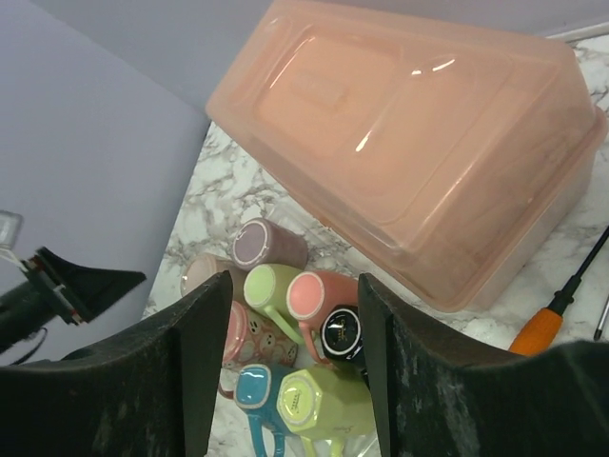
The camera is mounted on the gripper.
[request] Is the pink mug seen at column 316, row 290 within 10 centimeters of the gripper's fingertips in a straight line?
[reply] No.
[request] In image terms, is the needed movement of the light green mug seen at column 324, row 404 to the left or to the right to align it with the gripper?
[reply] left
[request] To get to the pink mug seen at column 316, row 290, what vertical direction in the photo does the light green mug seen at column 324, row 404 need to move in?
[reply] up
